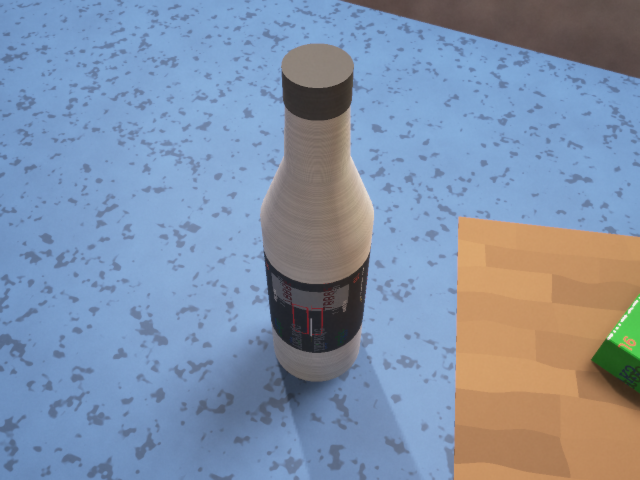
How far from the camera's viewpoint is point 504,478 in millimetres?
387

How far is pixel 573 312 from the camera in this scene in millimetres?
461

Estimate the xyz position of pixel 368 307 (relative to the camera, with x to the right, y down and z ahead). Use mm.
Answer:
(35, 49, 463)

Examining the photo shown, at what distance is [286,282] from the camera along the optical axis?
34.4 centimetres

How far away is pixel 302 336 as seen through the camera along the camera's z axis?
1.252 feet

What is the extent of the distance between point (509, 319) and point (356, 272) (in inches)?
6.58

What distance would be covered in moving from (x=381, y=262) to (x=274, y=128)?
0.572 ft

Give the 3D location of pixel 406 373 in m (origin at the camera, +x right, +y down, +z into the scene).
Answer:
(0.058, 0.090, 0.431)

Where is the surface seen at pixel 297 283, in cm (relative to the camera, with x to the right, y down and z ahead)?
(-1.2, 2.3, 33.9)

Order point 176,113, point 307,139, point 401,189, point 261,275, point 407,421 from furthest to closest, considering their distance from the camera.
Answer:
point 176,113, point 401,189, point 261,275, point 407,421, point 307,139

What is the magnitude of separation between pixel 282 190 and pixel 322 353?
13.1 centimetres

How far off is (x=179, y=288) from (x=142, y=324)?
38 mm

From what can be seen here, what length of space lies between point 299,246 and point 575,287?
0.256m

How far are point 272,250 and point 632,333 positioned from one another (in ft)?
0.814

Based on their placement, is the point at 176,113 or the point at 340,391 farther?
the point at 176,113

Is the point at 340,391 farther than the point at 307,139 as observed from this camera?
Yes

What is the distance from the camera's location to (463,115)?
0.593 m

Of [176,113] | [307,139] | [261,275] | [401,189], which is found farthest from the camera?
[176,113]

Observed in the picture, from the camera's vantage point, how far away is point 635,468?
392 millimetres

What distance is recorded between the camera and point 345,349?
40.5 cm

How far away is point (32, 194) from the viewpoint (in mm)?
529

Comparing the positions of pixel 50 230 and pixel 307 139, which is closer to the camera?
pixel 307 139

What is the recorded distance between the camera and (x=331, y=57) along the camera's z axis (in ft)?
0.876
